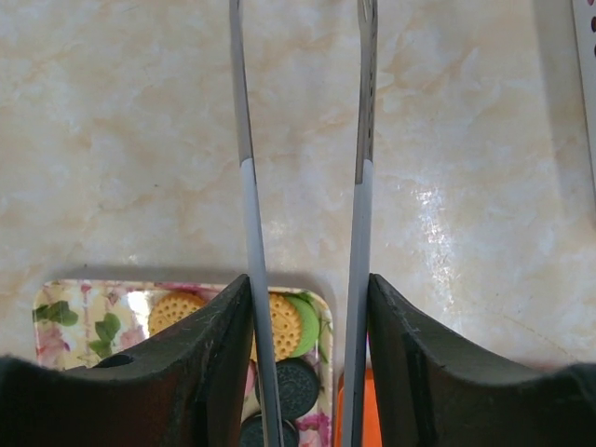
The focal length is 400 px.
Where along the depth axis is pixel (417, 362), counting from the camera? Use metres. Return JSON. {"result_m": 0.08}
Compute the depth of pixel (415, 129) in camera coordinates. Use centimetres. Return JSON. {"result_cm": 26}
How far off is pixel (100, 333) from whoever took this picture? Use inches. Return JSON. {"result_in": 12}
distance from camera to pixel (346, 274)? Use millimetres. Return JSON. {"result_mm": 283}
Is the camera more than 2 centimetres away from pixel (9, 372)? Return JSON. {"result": true}
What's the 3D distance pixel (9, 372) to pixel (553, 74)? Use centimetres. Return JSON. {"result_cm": 30}
